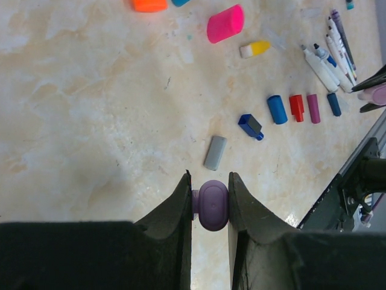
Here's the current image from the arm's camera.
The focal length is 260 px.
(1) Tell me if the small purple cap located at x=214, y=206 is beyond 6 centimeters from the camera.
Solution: yes
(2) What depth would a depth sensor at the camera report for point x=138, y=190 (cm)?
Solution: 19.5
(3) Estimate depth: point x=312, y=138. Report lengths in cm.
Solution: 36.0
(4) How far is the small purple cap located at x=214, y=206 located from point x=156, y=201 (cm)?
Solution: 9.4
